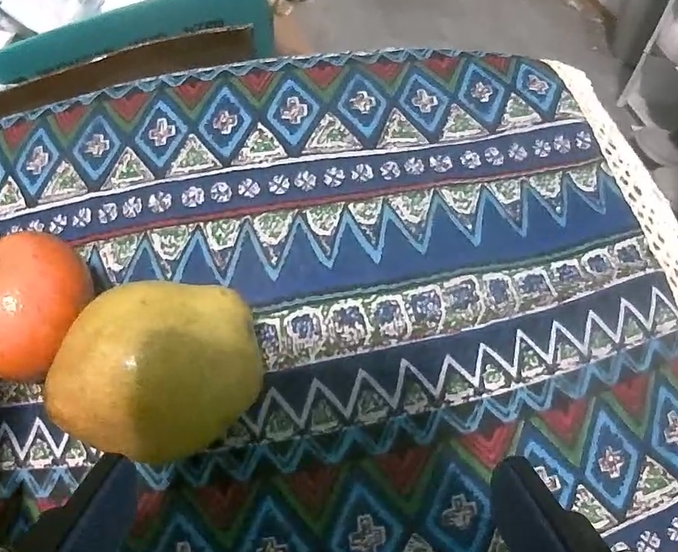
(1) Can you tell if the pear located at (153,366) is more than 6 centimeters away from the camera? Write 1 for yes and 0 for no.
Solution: 1
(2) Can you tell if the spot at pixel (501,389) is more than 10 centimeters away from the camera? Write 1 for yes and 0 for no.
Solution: 1
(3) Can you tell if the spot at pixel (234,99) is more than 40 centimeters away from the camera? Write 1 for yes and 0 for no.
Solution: 0
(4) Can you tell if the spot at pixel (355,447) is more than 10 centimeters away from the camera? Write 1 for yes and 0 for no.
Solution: 1
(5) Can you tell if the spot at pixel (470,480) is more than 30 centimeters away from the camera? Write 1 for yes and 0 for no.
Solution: 0
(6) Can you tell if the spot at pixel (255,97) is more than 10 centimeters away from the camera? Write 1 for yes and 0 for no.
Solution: 1
